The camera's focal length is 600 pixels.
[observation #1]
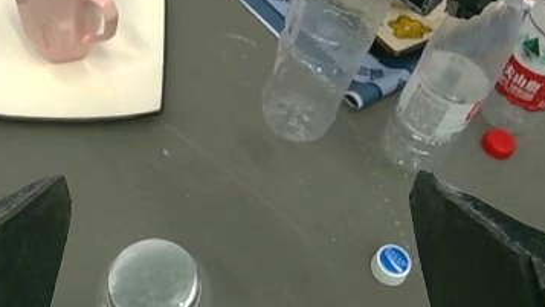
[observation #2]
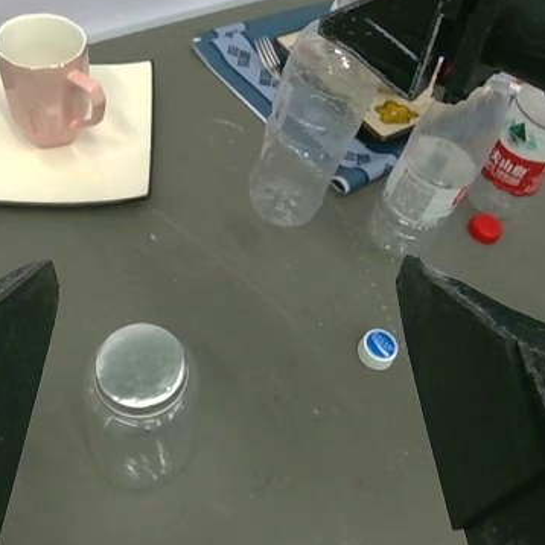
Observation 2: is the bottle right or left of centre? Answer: Right.
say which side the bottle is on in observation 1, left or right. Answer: Right.
